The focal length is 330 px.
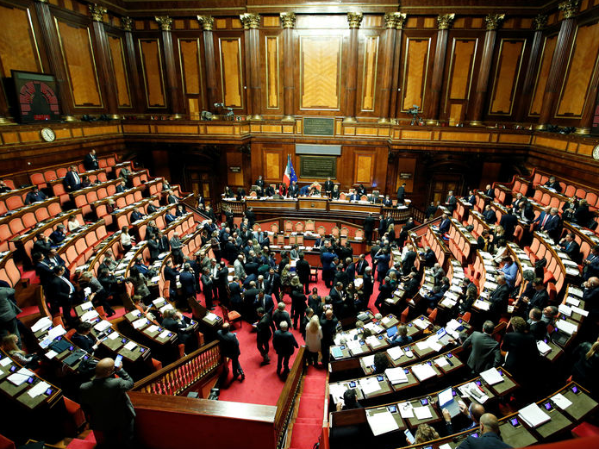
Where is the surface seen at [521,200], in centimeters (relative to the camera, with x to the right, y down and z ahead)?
(693, -75, 1005)

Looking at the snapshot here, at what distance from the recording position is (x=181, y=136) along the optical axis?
15555 millimetres

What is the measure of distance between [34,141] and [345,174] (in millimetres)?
12193

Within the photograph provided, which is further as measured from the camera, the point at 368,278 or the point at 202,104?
the point at 202,104

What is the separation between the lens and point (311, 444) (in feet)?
14.8

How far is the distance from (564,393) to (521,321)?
0.95m

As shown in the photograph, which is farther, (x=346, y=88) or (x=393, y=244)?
(x=346, y=88)

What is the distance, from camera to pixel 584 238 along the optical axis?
7.18 m

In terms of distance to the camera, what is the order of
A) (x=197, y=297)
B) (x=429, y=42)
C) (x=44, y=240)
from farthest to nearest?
(x=429, y=42) → (x=197, y=297) → (x=44, y=240)

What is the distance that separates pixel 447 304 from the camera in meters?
6.73

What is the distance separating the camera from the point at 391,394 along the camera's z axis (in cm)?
484

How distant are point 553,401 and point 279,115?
1534 centimetres

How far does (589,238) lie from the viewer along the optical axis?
23.2ft

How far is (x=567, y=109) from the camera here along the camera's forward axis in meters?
12.1

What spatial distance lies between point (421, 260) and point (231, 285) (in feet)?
17.5

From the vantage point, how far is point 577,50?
11.7 meters

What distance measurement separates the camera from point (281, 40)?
15.9 m

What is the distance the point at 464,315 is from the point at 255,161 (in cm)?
1282

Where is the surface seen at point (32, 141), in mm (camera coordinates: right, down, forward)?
(-8843, -2748, 11539)

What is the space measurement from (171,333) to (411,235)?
27.7 feet

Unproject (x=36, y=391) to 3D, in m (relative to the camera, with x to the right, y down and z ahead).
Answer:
(-3.37, 2.15, 4.46)

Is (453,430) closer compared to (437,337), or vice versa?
(453,430)

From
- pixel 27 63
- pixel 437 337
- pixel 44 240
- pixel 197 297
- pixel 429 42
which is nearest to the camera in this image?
pixel 437 337
